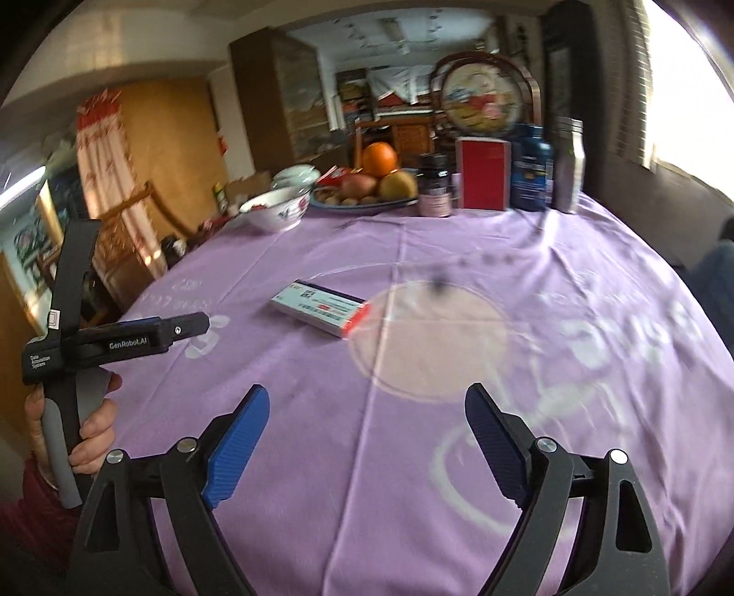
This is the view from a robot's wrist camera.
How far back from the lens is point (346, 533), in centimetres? 13.3cm
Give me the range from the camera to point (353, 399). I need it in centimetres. 21.6cm
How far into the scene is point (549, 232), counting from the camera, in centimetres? 39.3cm
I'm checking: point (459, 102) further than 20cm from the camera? Yes
